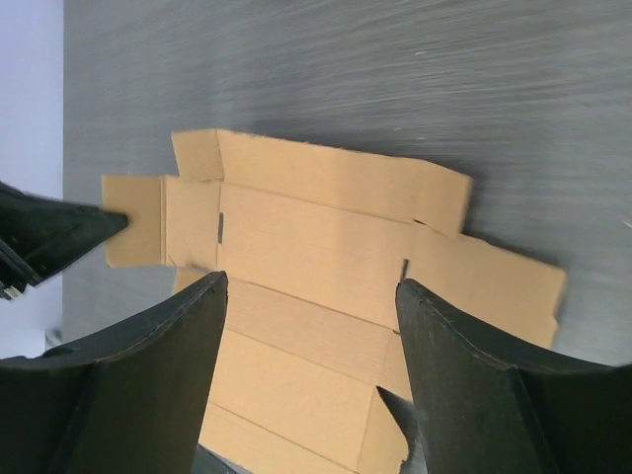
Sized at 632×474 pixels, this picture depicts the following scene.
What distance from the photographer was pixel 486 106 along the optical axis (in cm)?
26.4

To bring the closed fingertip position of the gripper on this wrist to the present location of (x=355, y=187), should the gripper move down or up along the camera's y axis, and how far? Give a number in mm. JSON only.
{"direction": "up", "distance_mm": 55}

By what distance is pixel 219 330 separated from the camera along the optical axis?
0.142 m

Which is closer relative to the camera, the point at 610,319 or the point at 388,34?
the point at 610,319

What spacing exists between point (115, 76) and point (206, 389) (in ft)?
1.939

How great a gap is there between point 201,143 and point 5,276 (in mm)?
181

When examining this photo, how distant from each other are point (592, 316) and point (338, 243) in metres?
0.177

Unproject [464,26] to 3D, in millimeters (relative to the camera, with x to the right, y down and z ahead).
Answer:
(104, -148, 270)

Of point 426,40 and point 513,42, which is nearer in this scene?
point 513,42

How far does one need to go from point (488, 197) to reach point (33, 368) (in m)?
0.270

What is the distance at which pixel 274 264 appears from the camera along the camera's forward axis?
1.129ft

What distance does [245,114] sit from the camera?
1.333 ft

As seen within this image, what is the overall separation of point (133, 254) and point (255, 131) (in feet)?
0.552

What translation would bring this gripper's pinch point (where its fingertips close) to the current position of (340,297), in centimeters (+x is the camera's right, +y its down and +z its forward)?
(2.2, 3.3, 17.3)

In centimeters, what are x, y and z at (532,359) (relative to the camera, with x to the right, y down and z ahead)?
(3.9, 2.2, 6.9)

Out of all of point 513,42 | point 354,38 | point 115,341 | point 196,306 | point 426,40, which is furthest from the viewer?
point 354,38

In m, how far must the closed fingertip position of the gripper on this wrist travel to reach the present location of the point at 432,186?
0.150

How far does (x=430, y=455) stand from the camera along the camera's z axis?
0.105 m

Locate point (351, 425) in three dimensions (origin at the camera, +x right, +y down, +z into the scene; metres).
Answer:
(0.029, 0.164, 0.334)

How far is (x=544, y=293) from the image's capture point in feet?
0.792

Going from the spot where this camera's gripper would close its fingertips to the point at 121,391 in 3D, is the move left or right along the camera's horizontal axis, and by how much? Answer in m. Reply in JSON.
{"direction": "left", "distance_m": 0.033}

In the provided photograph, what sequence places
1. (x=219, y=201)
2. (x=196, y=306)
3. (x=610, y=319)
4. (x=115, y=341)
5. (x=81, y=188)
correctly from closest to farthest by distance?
(x=115, y=341) → (x=196, y=306) → (x=610, y=319) → (x=219, y=201) → (x=81, y=188)

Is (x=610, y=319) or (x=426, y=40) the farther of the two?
(x=426, y=40)

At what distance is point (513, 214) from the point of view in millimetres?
256

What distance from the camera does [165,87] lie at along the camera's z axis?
491mm

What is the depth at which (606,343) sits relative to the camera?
9.00 inches

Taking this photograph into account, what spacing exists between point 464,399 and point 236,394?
34.3 cm
